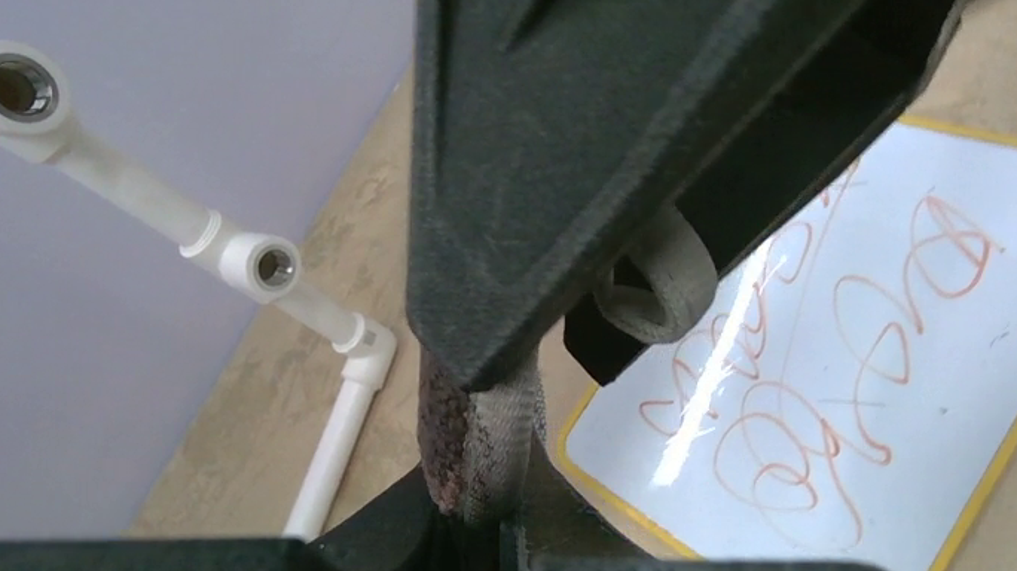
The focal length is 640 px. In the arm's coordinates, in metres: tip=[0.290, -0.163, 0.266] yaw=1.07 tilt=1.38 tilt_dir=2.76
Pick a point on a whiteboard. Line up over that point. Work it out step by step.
Whiteboard: pixel (793, 440)
Spot straight below the gripper: (748, 565)
Error right in the image ≈ 0.034 m
Error up in the image ≈ 0.063 m
Image right, in the arm's axes = (cos(yaw), sin(yaw)) = (cos(1.07), sin(1.07)) = (0.480, 0.877)
Image up, in the arm's axes = (-sin(yaw), cos(yaw)) = (-0.877, 0.480)
Move = error right × image right + error up × image up = 0.034 × (0.480, 0.877) + 0.063 × (-0.877, 0.480) = (-0.039, 0.060) m
Target = tip + move = (0.290, -0.163) + (-0.039, 0.060) = (0.251, -0.103) m
Length of the move = √((-0.039)² + 0.060²) = 0.072 m
Lined up to begin with (within 0.02 m)? 0.072 ≥ 0.02, so no
